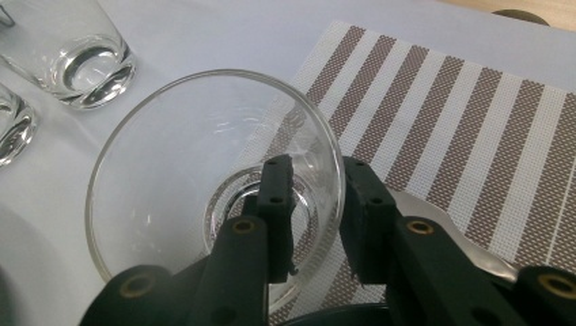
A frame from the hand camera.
distance from camera to the point at <173, 303>, in cm? 5.6 cm
The point at <546, 208> and the point at <402, 55>: which is further from the camera? The point at <402, 55>
Find the depth of the point at <98, 283>. In cm, please. 16.1 cm
Distance of the point at <363, 88> from the lens, in cm? 18.8 cm
Which sits in front relative to the camera, the point at <376, 231> or the point at <226, 184>? The point at <376, 231>
